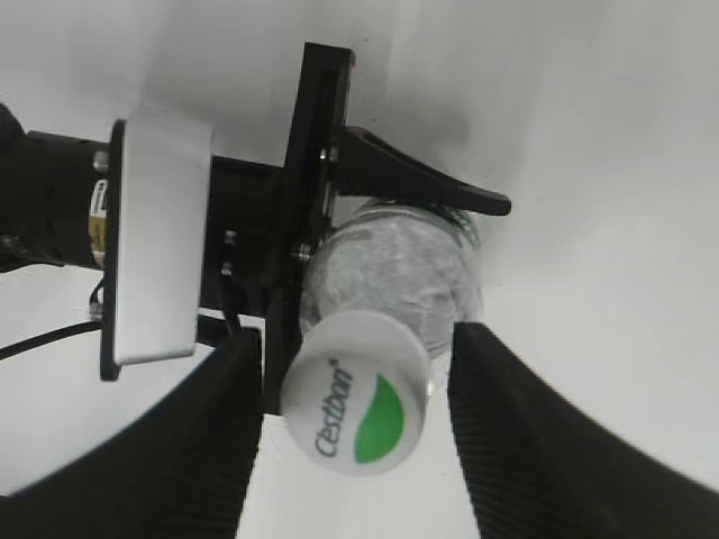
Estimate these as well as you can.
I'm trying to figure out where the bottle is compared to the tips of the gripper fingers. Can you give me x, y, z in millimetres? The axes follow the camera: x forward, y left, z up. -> (39, -9, 15)
